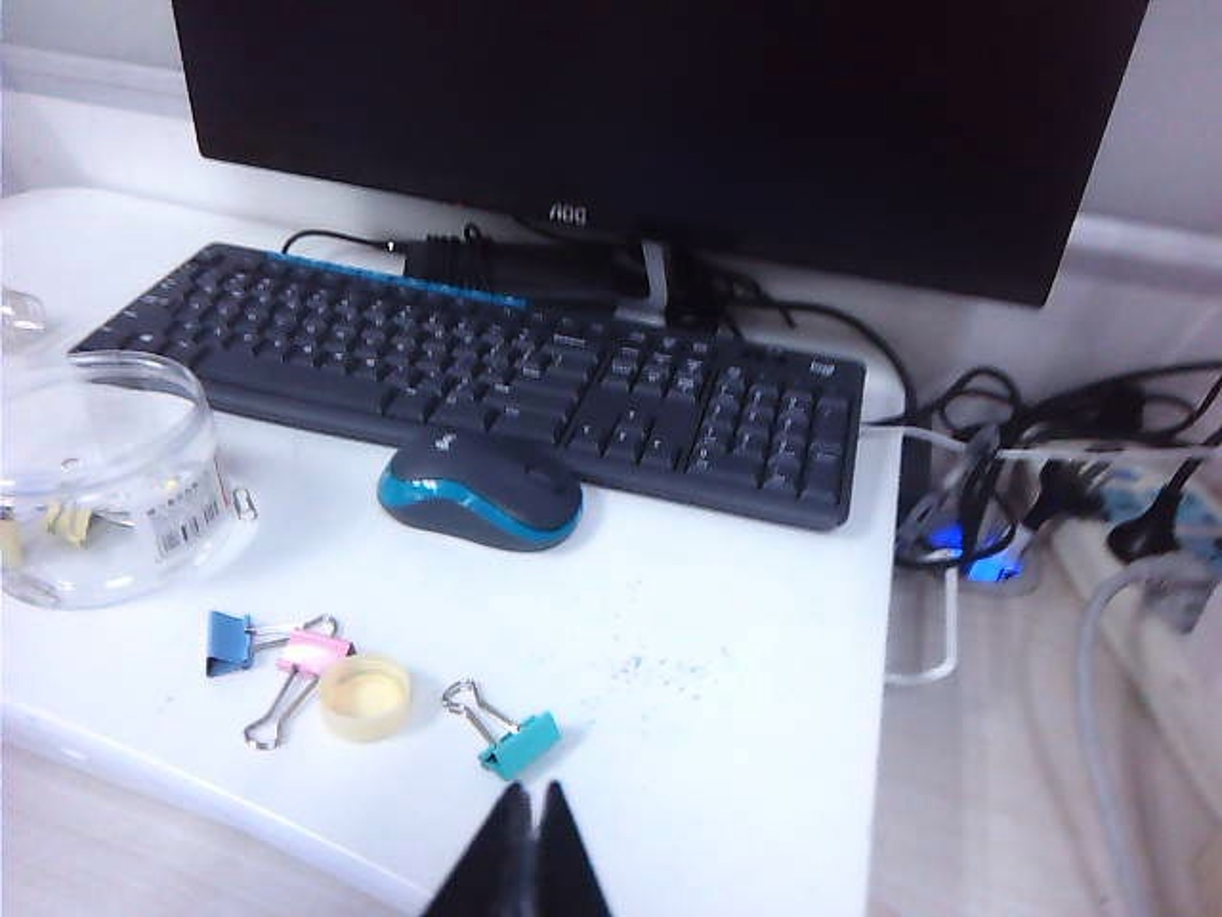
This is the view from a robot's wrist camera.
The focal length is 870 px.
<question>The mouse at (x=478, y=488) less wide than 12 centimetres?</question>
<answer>Yes</answer>
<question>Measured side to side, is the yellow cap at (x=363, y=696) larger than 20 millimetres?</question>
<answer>Yes</answer>
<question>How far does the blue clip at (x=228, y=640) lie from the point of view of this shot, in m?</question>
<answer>0.339</answer>
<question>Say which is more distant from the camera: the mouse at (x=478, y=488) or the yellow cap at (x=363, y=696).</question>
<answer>mouse</answer>
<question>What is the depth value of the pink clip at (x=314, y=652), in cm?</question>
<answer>33.7</answer>
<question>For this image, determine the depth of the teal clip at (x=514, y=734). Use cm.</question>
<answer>30.4</answer>
